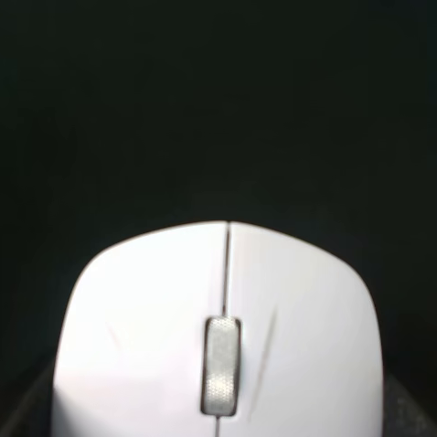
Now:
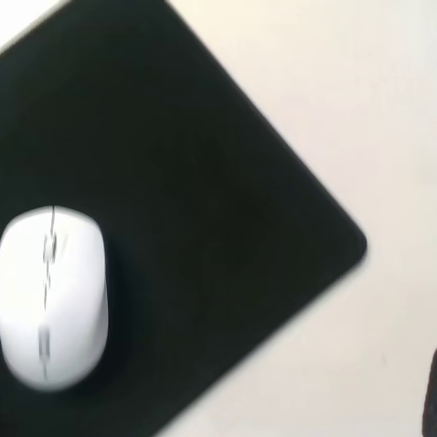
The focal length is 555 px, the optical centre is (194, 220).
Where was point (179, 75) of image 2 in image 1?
out of view
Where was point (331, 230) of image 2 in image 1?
out of view
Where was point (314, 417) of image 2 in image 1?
out of view
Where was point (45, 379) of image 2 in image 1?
out of view
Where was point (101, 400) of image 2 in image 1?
out of view
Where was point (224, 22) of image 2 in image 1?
out of view
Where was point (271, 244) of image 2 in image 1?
out of view
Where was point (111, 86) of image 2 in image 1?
out of view
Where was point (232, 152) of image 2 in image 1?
out of view
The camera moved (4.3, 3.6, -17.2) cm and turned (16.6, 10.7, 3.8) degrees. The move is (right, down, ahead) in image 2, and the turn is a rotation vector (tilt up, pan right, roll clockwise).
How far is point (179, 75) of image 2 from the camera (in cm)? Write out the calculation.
Match in image 1: out of view, so can't triangulate
Estimated depth ≈ 37.1 cm
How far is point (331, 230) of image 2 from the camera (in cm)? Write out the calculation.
Match in image 1: out of view, so can't triangulate
Estimated depth ≈ 37.5 cm
